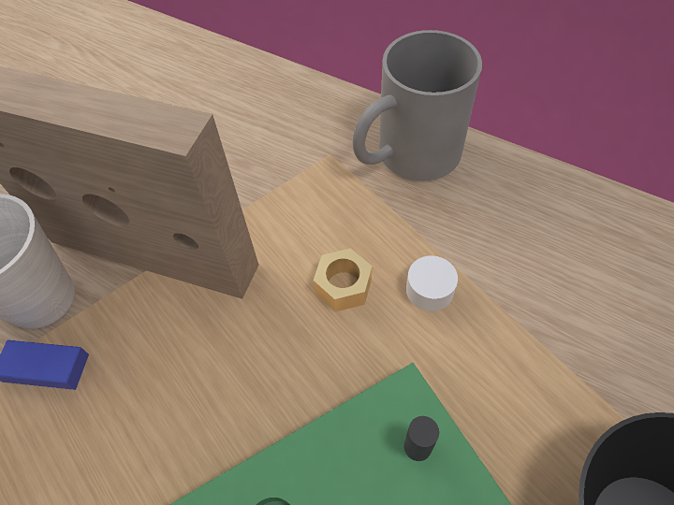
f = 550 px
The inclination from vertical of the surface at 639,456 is 24 degrees.
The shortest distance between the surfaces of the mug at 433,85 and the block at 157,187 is 11cm.
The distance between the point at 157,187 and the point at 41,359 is 16cm.
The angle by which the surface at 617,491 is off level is 0 degrees.
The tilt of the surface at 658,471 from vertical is 25 degrees.
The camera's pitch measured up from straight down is 32 degrees.
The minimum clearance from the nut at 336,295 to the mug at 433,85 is 8cm.
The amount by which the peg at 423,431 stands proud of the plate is 4cm.
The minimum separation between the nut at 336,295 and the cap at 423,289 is 3cm.
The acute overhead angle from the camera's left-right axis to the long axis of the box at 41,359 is 7 degrees.
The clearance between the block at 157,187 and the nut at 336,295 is 5cm.
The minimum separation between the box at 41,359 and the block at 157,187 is 8cm.
